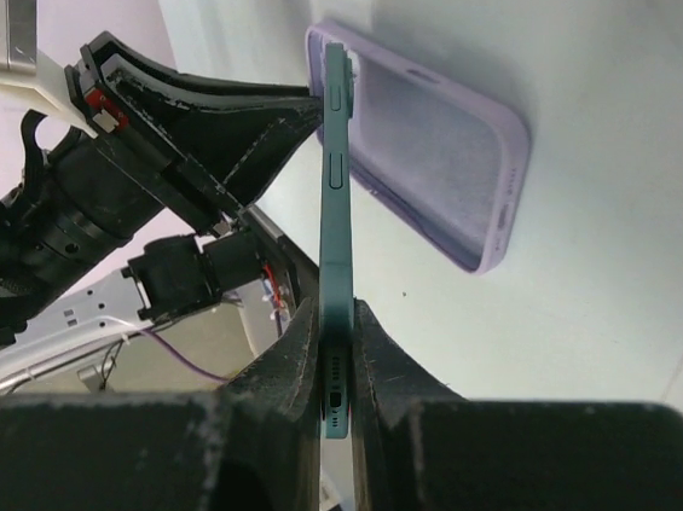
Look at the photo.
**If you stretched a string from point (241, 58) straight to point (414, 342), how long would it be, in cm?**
27.8

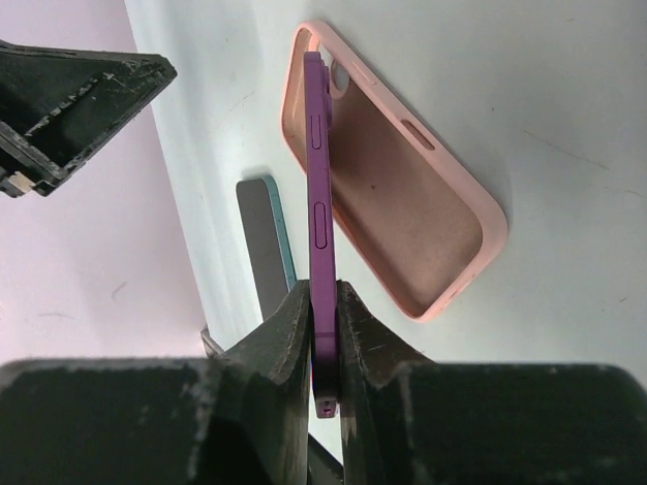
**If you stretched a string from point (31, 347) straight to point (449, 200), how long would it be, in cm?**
70.4

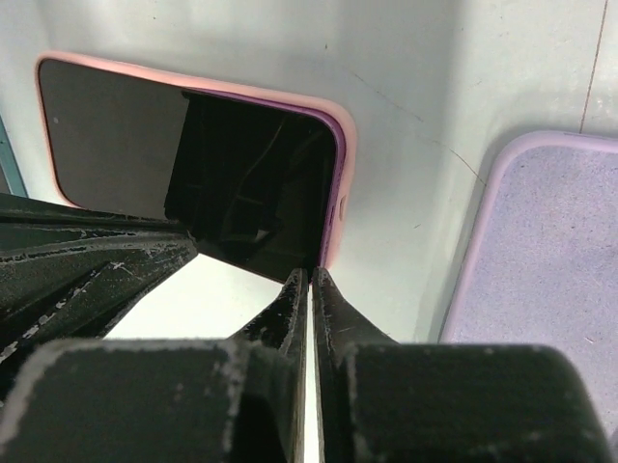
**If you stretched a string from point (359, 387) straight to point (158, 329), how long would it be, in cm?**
22.2

